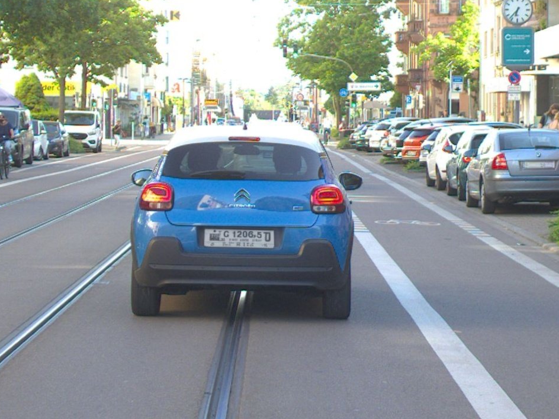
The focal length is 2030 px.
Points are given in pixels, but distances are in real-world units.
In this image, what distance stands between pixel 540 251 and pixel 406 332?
1095cm

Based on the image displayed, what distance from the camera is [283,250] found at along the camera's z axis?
14808mm

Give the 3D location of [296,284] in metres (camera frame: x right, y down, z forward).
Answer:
(0.13, 0.54, 14.78)

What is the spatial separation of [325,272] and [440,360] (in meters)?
1.73

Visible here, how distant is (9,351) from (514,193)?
21513 millimetres

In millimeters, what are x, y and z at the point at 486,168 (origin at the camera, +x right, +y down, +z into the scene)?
(3840, -743, 37554)

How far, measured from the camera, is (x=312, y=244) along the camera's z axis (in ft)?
48.5

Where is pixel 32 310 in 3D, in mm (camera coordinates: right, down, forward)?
(-1972, 800, 16236)

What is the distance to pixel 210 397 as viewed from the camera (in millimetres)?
11237

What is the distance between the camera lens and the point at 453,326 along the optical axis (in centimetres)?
1562

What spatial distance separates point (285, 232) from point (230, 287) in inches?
22.1

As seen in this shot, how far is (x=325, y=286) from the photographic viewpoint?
14806mm

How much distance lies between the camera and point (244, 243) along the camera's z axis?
14.8 m

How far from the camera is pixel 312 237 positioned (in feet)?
48.5

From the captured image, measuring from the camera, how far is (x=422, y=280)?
2025 cm

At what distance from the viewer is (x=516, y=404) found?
11352 mm

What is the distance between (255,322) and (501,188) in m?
19.6

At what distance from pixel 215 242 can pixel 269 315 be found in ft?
5.01
